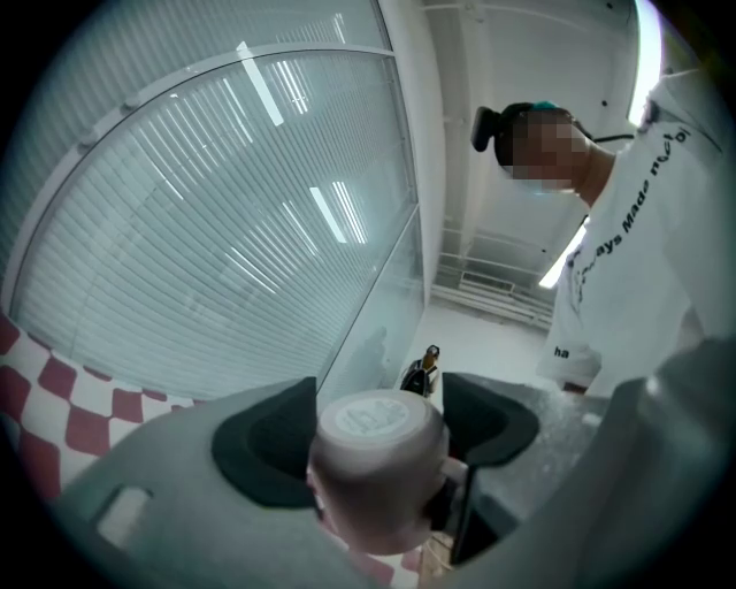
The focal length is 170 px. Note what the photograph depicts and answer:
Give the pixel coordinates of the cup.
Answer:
(380, 471)

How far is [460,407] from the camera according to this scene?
0.07m

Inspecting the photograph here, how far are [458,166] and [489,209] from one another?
0.83 metres

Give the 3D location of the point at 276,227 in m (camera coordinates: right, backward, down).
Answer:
(-0.285, -0.458, -0.196)

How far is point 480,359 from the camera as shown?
3004 millimetres

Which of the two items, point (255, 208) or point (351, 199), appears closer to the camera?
point (255, 208)

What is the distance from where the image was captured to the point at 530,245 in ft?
7.47

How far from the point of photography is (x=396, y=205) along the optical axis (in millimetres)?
1159

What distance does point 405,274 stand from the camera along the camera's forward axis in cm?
172.7

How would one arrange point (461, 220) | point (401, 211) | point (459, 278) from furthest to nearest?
1. point (459, 278)
2. point (461, 220)
3. point (401, 211)

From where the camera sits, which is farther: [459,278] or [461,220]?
[459,278]

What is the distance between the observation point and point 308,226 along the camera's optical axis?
1.853 feet

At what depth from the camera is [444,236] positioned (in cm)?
308.5

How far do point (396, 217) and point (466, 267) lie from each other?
2771 millimetres

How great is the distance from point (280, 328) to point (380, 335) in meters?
1.05

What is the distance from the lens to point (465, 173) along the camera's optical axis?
6.747ft

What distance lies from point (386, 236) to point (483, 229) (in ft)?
7.80

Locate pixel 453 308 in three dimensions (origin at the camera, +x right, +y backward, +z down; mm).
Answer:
(1829, -3704, 357)
